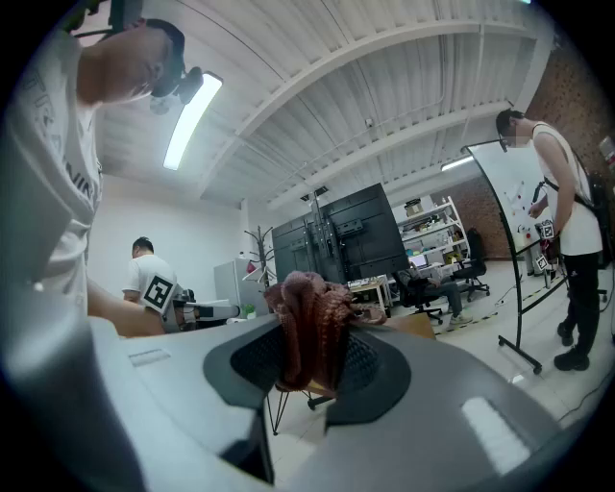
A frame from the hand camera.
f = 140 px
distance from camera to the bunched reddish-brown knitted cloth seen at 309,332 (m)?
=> 0.09 m.
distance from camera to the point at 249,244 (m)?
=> 2.50 m.
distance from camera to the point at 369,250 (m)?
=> 1.01 m.
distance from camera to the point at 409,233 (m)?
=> 2.95 m.
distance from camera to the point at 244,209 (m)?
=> 2.75 m.
